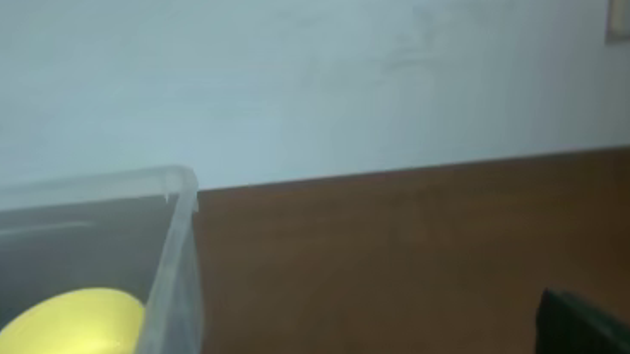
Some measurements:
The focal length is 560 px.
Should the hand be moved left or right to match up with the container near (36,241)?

left

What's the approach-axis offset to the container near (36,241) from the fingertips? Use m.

0.318 meters

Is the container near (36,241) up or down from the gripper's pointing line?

down

